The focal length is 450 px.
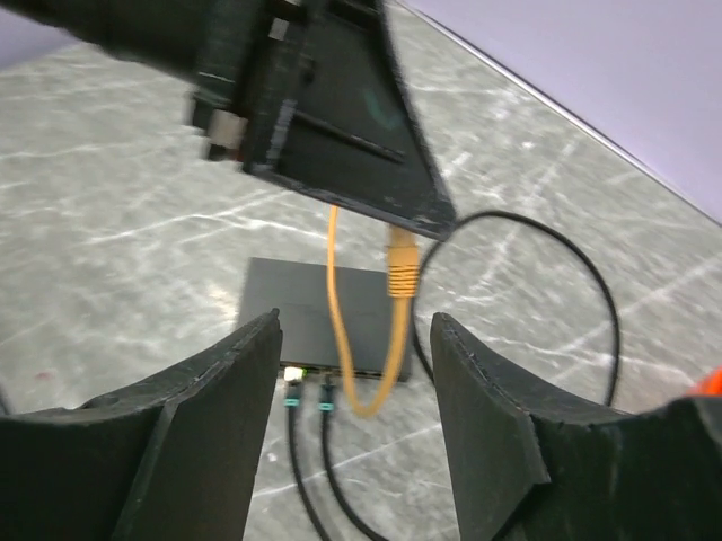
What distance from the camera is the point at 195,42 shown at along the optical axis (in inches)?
5.29

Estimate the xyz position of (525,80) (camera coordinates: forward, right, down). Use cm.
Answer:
(66.2, 23.4, -28.2)

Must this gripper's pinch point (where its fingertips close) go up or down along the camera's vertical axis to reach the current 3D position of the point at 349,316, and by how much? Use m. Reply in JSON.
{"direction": "down", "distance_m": 0.025}

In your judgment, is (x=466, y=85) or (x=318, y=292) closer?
(x=318, y=292)

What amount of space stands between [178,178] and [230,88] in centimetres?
41.1

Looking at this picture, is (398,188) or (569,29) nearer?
(398,188)

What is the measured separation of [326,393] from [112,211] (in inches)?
11.82

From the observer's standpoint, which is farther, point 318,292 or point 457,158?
point 457,158

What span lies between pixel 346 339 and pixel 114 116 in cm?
40.5

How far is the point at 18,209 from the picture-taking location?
45.3 centimetres

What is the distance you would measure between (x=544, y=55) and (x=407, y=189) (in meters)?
0.581

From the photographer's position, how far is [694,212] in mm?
560

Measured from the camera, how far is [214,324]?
41.3 cm

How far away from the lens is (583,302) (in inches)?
18.53

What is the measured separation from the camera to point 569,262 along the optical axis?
496mm

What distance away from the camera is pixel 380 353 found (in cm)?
39.0

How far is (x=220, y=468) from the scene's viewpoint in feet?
0.304

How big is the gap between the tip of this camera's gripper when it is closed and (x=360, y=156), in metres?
0.062

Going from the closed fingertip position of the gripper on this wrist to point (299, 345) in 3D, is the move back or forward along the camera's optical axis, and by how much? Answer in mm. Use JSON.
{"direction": "forward", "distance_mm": 236}

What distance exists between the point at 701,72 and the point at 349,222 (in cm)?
43.3

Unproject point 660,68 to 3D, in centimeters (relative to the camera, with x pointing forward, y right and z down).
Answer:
(52.4, 34.8, -23.9)

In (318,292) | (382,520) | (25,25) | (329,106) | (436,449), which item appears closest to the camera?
(329,106)

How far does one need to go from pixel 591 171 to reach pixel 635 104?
0.338 feet

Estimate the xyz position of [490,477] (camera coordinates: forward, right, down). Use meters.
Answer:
(0.075, 0.021, 0.036)

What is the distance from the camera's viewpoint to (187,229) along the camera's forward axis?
1.519 feet

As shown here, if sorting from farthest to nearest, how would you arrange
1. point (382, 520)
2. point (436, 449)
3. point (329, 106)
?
point (436, 449)
point (382, 520)
point (329, 106)

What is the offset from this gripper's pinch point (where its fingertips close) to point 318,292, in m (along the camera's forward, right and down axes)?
(0.265, -0.042, 0.004)
